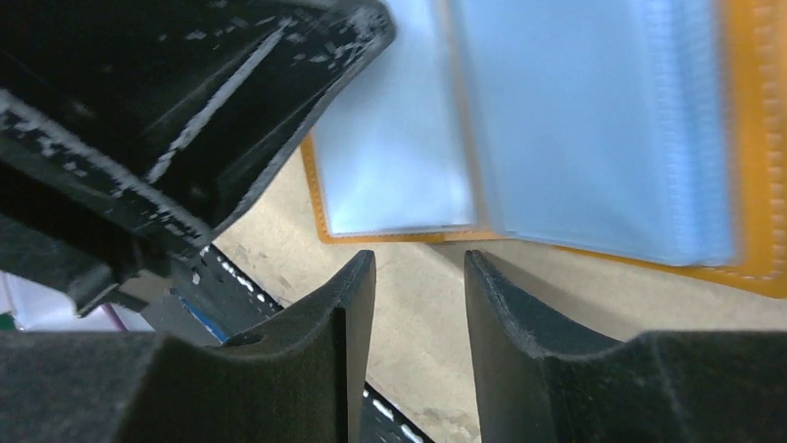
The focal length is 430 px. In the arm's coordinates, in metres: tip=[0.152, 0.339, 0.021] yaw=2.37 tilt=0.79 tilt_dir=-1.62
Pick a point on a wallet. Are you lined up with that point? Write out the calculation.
Wallet: at (561, 119)
Where the gripper would land if lowered straight down: (438, 245)
Error right in the picture ≈ 0.045 m
Error up in the picture ≈ 0.051 m
Picture right, in the arm's axes = (cos(yaw), sin(yaw)) = (cos(2.37), sin(2.37)) = (-0.717, 0.697)
Picture up, in the arm's axes = (-sin(yaw), cos(yaw)) = (-0.697, -0.717)
Move = error right × picture right + error up × picture up = 0.045 × (-0.717, 0.697) + 0.051 × (-0.697, -0.717) = (-0.068, -0.005) m
Goal = tip + move = (0.152, 0.339) + (-0.068, -0.005) = (0.084, 0.334) m
Length of the move = √((-0.068)² + (-0.005)²) = 0.068 m
Lined up (within 0.02 m)? 0.068 ≥ 0.02, so no
